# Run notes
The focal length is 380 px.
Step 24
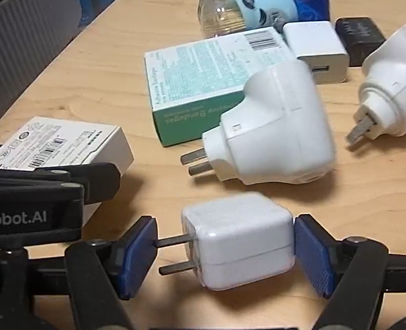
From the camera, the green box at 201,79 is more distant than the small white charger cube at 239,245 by 108 mm.
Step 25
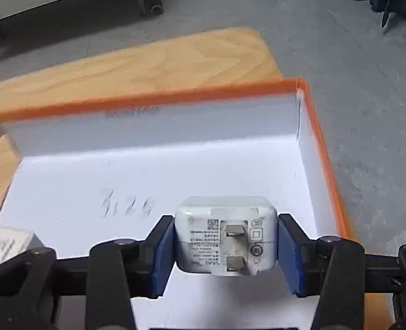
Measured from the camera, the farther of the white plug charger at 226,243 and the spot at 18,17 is the spot at 18,17.
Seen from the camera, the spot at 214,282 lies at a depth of 207 mm.
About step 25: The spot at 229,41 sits 369 mm from the camera.
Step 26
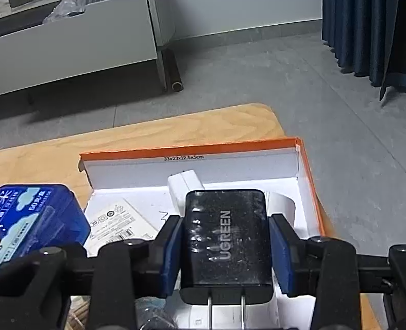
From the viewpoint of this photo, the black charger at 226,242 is 128 mm away.
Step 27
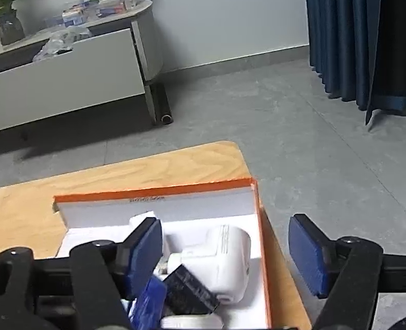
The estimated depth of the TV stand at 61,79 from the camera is 1211 mm.
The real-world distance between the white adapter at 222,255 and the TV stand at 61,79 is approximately 1093 mm.
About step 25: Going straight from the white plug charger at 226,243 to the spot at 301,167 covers 137 mm.
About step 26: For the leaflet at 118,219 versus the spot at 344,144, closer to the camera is the leaflet at 118,219.
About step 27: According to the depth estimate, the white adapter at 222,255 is 299 mm from the camera.
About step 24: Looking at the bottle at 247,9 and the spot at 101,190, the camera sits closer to the spot at 101,190.
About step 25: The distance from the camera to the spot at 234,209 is 126 mm.
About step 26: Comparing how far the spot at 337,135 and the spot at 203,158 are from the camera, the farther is the spot at 337,135.
